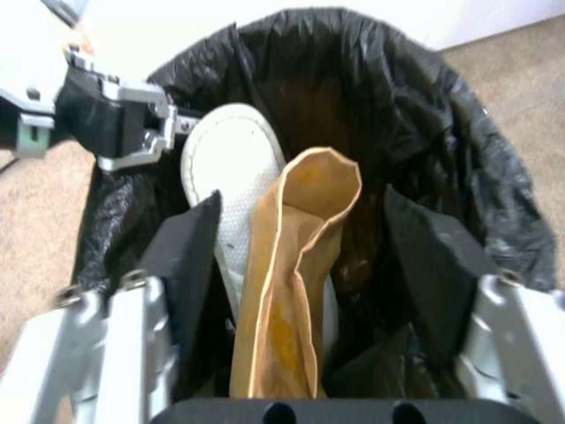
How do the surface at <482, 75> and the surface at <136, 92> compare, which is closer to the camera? the surface at <136, 92>
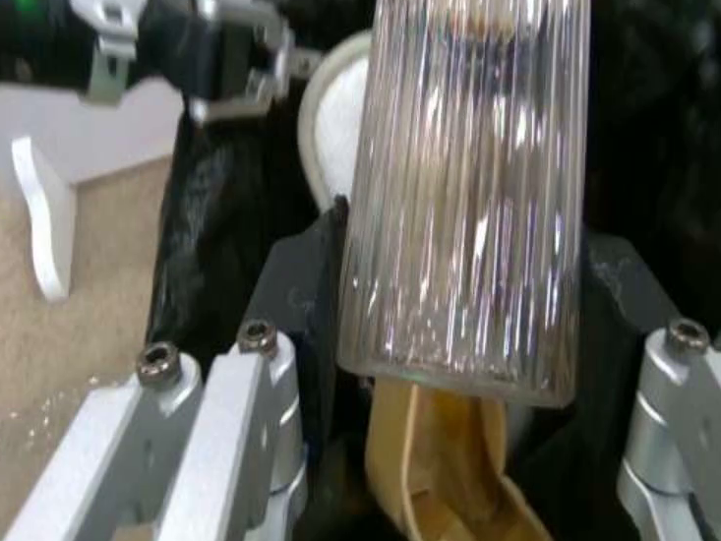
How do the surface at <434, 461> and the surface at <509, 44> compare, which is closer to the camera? the surface at <509, 44>
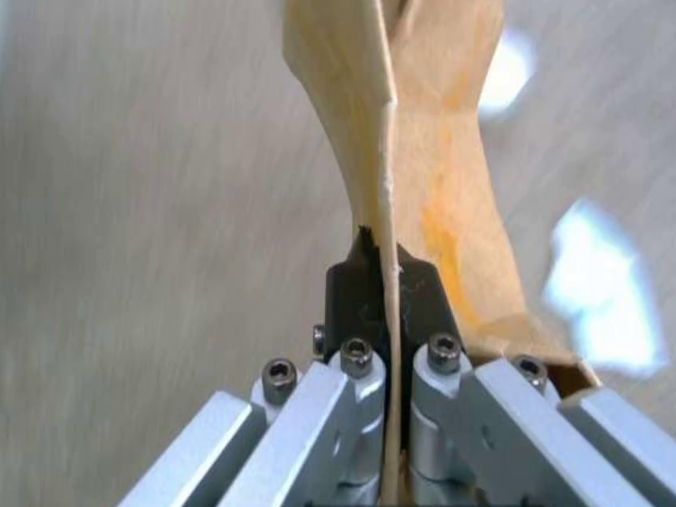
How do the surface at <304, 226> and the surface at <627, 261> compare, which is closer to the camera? the surface at <304, 226>
